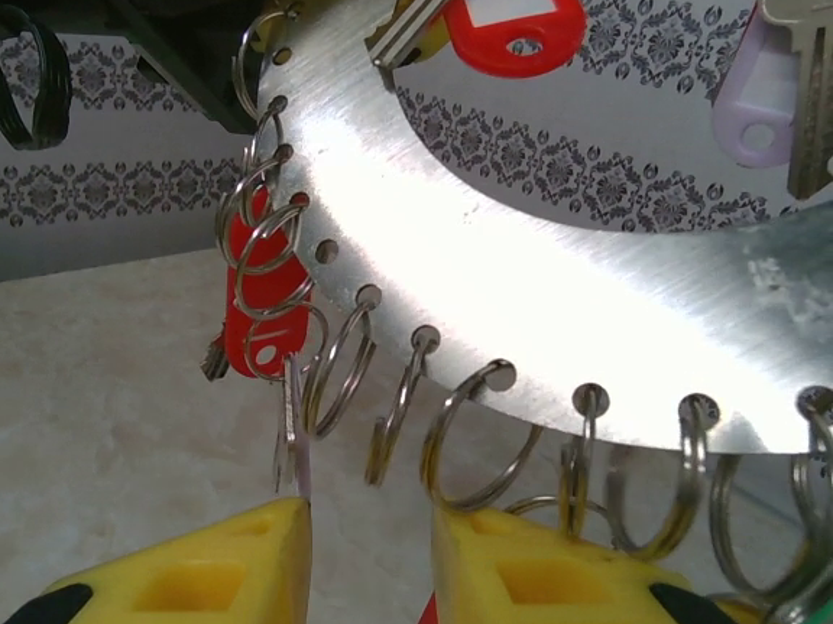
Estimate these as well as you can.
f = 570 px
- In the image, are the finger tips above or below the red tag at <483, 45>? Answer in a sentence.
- The finger tips appear below the red tag at <483, 45> in the image.
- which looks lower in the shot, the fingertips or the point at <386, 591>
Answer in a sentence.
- The point at <386, 591> is lower in the shot.
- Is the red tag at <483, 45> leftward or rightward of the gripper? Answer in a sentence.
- The red tag at <483, 45> lies to the gripper's right.
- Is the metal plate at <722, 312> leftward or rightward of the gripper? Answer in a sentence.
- The metal plate at <722, 312> lies to the gripper's right.
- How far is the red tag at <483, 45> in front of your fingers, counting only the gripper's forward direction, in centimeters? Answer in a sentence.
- The red tag at <483, 45> lies ahead of the gripper tips, along the gripper axis, by 4 centimeters.
